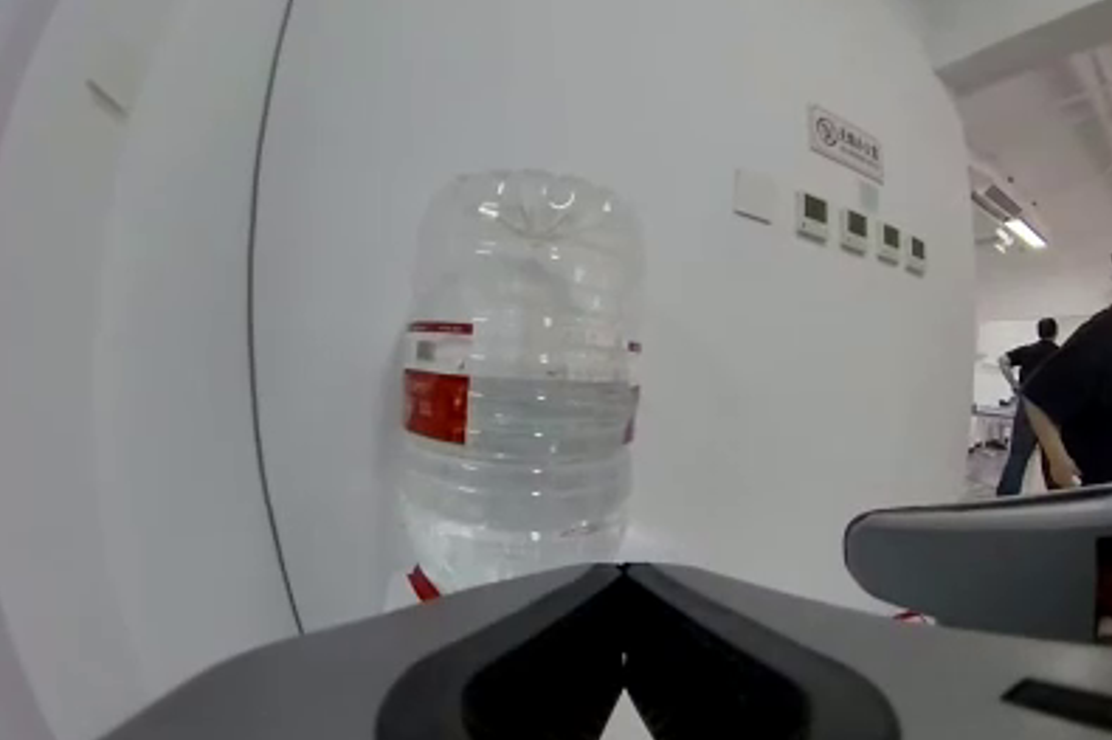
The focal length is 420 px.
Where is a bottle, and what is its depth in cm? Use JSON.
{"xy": [522, 372], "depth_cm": 35.4}
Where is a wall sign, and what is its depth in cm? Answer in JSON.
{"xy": [851, 139], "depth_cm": 89.7}
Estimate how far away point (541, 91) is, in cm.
59.7
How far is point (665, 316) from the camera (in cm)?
69.1
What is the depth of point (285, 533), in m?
0.45
